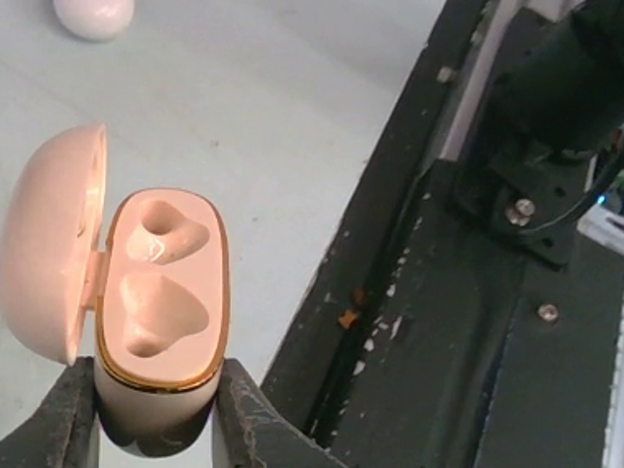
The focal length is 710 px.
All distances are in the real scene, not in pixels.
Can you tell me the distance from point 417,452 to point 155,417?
0.685 feet

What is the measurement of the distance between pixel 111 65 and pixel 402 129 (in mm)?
167

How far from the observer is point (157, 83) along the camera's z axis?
35.3cm

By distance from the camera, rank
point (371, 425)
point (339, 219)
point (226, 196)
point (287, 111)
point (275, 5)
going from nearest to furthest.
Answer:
point (371, 425) < point (226, 196) < point (339, 219) < point (287, 111) < point (275, 5)

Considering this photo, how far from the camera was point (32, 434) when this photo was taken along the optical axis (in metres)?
0.095

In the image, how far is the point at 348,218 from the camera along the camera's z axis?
36.8 centimetres

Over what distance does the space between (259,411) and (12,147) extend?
0.755 ft

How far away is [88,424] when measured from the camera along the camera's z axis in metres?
0.104

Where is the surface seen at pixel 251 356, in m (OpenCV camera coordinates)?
(-0.026, 0.051, 0.292)

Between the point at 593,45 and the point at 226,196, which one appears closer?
the point at 226,196

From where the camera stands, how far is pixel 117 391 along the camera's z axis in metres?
0.108

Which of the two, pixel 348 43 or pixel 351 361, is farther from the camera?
pixel 348 43

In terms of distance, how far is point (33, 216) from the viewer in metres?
0.108

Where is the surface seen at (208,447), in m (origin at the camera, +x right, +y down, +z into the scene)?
(-0.039, 0.081, 0.263)

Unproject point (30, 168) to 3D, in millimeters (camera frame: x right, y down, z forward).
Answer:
(-49, -12, 119)

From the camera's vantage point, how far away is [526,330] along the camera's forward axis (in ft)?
1.182

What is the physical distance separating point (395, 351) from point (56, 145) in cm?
22.6

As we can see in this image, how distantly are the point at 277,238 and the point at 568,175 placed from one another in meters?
0.184

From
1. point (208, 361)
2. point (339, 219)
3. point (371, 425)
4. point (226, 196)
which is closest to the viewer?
point (208, 361)

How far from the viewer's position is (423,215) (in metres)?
0.376

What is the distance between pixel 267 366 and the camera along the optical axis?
0.293 metres

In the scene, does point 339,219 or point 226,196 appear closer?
point 226,196

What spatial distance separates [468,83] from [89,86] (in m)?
0.232
